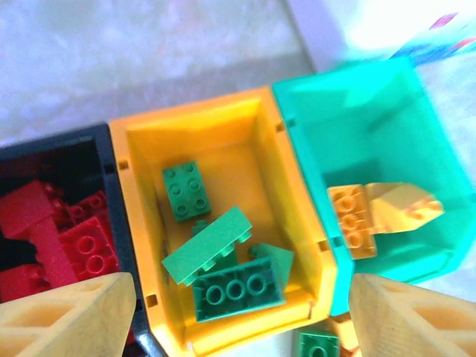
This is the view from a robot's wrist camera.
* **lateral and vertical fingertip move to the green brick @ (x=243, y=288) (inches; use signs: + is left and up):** (-0.1, -3.9)
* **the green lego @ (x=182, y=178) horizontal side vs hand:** left
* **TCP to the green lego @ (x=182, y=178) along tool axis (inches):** 6.0
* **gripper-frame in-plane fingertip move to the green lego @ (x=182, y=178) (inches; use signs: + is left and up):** (+2.1, -2.1)
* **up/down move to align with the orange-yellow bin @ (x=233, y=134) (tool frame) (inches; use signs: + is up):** -0.9
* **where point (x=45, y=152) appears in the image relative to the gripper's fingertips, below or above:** above
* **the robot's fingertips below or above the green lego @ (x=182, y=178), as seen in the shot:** below
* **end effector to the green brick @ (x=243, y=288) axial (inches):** 3.0
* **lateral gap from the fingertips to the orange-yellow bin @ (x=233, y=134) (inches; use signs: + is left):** +0.3
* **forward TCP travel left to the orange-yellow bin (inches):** 7.1
